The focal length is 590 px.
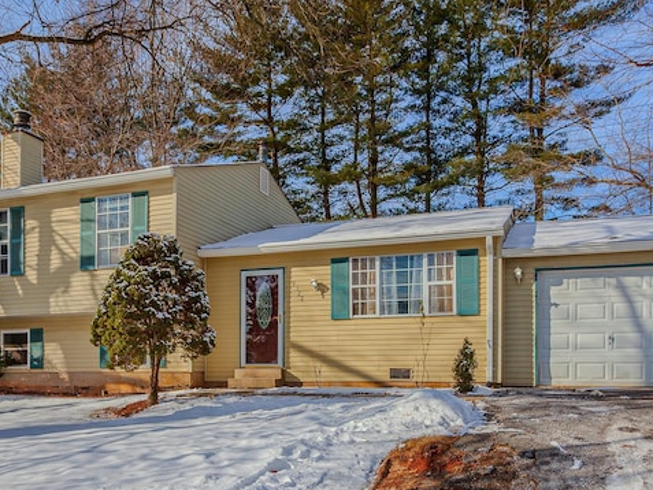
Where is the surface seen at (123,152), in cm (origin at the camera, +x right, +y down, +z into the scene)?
(-683, -312, 1977)

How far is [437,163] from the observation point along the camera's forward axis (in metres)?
18.8

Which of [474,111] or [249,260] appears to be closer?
[249,260]

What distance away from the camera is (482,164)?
17666 mm

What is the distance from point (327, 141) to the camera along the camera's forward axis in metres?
19.7

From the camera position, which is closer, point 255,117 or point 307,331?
point 307,331

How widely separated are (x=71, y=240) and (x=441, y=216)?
23.6ft

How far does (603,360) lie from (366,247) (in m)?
4.11

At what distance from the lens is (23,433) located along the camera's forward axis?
723 cm

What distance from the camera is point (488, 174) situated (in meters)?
18.0

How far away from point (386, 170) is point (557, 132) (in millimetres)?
5319

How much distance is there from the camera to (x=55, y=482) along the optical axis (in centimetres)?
472

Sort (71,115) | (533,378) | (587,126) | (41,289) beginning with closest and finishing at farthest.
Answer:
1. (533,378)
2. (41,289)
3. (587,126)
4. (71,115)

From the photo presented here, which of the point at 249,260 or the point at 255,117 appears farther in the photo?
the point at 255,117

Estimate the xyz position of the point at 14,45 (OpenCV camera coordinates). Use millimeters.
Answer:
(-4258, -2720, 7983)

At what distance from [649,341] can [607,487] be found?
550 cm

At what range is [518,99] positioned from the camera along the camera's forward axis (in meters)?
17.4

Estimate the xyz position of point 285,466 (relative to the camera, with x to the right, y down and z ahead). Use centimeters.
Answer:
(-34, 182, 487)

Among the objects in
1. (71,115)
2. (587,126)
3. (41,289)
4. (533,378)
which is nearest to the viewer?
(533,378)

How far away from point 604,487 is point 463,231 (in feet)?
18.5

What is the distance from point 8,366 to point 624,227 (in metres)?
12.2

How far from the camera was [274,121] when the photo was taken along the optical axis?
1984cm

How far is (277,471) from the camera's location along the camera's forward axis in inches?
186
